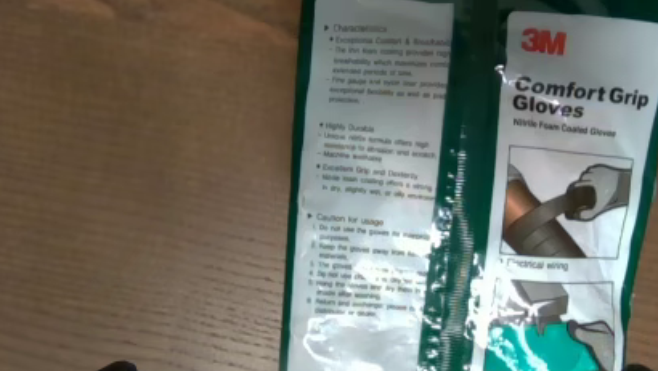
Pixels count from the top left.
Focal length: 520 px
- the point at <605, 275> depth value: 7.3 inches
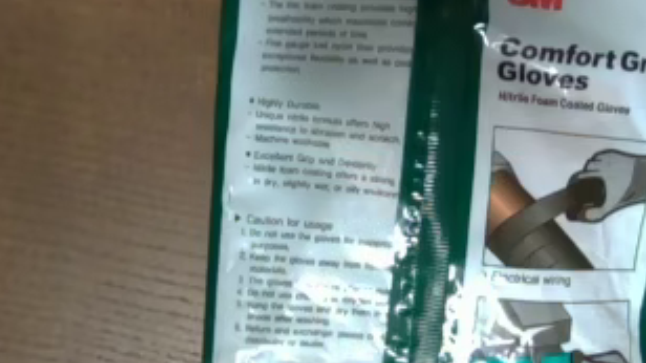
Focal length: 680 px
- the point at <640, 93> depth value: 7.5 inches
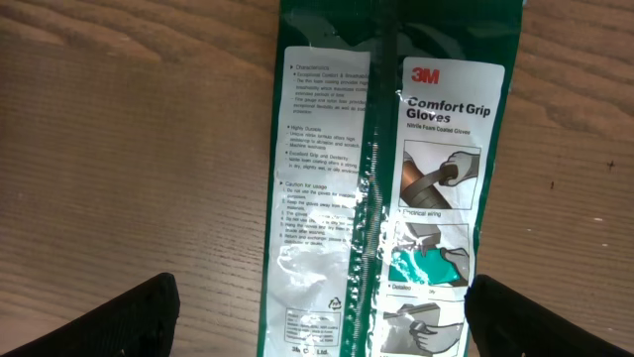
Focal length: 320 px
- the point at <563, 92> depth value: 7.7 inches
